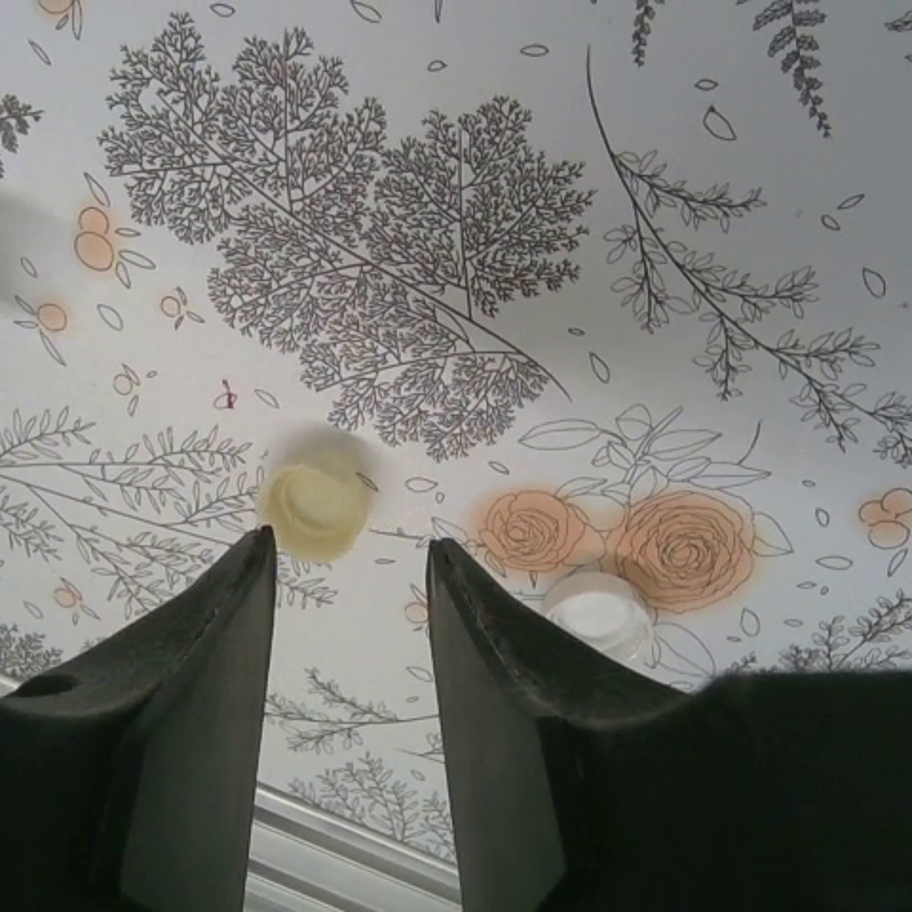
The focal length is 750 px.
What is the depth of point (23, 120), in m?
0.187
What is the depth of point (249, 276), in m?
0.194
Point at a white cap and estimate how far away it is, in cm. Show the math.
Pixel: (597, 612)
Edges: (560, 584), (651, 640)
Apparent size = sqrt((651 - 560)^2 + (640 - 584)^2) = 107 px
True size ≈ 3.1 cm
Distance = focal length * true size / apparent size = 750 * 3.1 / 107 = 21.7 cm
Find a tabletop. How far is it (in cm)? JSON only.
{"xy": [375, 228], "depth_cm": 18.4}
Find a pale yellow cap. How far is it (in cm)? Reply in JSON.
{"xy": [314, 510], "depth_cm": 21.5}
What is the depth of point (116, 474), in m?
0.226
